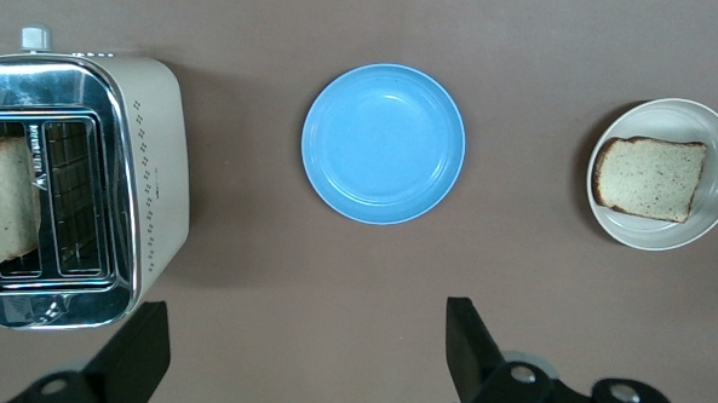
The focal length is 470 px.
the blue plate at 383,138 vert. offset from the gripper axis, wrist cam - Up by 18 mm
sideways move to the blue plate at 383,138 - Right by 63 mm
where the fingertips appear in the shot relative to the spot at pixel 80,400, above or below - Above
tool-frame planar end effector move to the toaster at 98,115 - Left by 194 mm, then up by 56 mm
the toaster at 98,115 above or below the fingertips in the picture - Above
